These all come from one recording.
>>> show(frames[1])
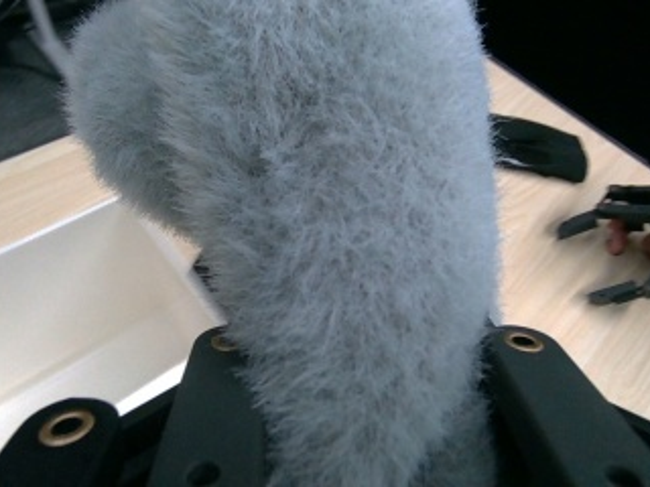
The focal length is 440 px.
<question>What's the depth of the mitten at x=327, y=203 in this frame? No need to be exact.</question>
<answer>Approximately 6 centimeters.</answer>
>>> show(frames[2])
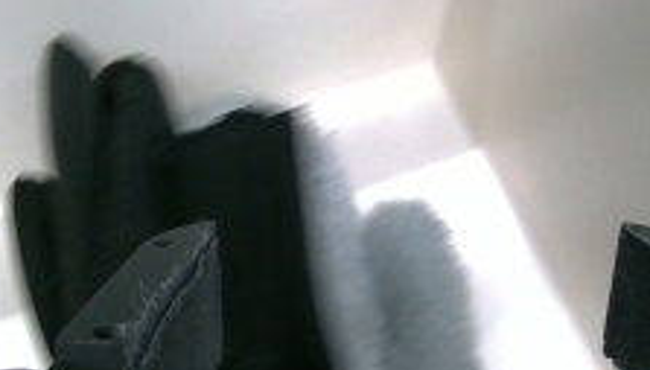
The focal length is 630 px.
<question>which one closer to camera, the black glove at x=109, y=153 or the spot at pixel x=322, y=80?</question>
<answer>The black glove at x=109, y=153.</answer>
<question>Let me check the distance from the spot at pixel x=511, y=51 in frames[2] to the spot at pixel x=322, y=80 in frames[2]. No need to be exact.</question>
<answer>Approximately 8 centimeters.</answer>
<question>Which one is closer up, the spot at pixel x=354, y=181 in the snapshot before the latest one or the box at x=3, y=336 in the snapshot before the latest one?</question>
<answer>The spot at pixel x=354, y=181 in the snapshot before the latest one.</answer>
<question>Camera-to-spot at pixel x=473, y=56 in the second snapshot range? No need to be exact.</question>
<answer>Approximately 25 centimeters.</answer>
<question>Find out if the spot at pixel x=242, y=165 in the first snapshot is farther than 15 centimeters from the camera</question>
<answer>No.</answer>
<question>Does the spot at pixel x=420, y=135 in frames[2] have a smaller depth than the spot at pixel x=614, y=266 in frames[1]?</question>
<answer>Yes.</answer>
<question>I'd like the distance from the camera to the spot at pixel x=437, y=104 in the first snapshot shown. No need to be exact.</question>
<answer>Approximately 7 centimeters.</answer>
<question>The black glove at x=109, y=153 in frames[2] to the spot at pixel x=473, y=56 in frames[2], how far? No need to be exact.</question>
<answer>Approximately 14 centimeters.</answer>
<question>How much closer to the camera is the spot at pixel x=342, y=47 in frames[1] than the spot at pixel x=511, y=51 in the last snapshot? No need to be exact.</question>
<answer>16 centimeters.</answer>
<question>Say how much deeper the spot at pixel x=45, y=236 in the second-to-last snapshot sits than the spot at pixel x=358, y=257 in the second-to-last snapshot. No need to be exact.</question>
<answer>Approximately 16 centimeters.</answer>
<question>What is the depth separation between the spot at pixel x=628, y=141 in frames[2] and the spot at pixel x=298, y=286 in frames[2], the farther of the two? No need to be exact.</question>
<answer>Approximately 6 centimeters.</answer>
